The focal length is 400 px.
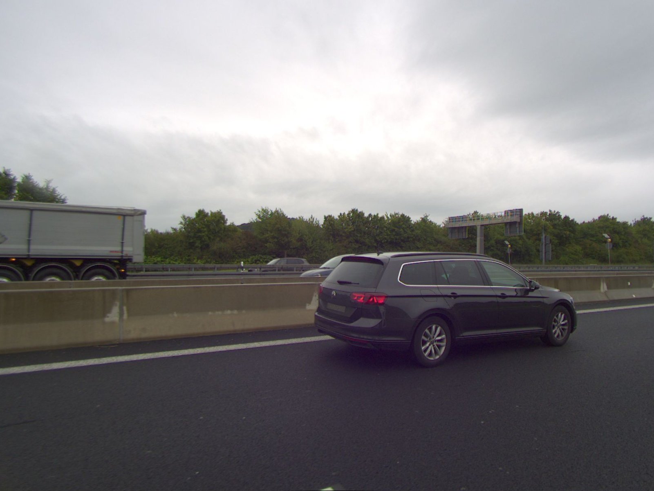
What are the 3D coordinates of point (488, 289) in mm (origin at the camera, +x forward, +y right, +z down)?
(5774, 2335, 613)

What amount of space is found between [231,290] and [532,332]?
507 centimetres

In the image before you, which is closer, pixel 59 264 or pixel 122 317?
pixel 122 317

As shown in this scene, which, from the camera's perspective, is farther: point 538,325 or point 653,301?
point 653,301

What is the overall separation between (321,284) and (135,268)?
482 inches

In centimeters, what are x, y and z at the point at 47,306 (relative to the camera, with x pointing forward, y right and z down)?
(592, -406, 85)

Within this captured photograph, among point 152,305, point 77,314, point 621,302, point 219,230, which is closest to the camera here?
point 77,314

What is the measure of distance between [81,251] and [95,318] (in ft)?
29.2

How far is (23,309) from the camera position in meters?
5.79

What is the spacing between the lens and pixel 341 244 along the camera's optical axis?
257 feet

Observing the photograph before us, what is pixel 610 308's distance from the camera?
10.6 metres

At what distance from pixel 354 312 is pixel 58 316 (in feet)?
14.7

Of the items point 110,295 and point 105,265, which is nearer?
point 110,295

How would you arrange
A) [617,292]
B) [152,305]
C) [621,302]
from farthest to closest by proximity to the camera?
[617,292] → [621,302] → [152,305]

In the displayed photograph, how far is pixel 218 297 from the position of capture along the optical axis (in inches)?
280

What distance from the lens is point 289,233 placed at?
182 ft

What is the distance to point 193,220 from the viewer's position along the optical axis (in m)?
15.5

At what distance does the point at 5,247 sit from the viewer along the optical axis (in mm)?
12706

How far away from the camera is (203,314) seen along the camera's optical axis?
694cm

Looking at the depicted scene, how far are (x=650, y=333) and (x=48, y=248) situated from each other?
640 inches

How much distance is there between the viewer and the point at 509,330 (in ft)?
19.6

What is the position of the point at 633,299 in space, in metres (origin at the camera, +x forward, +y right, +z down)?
(12.52, 9.71, 1.64)

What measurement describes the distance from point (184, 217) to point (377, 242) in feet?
216
